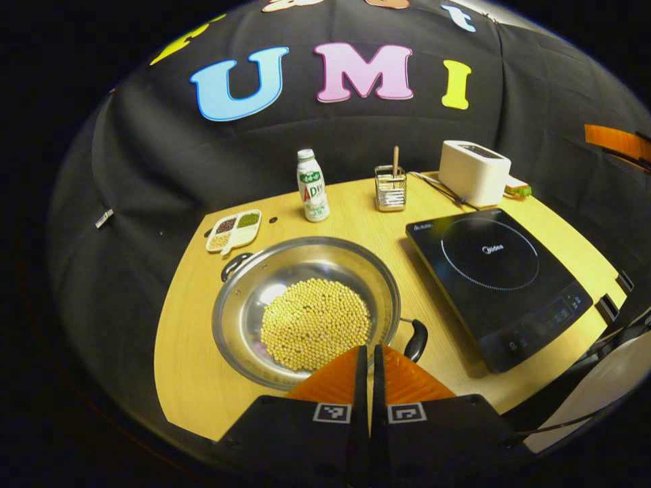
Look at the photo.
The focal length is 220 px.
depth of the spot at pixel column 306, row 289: 354 mm
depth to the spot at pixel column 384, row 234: 471 mm
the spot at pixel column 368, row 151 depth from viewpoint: 704 mm
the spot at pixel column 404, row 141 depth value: 683 mm
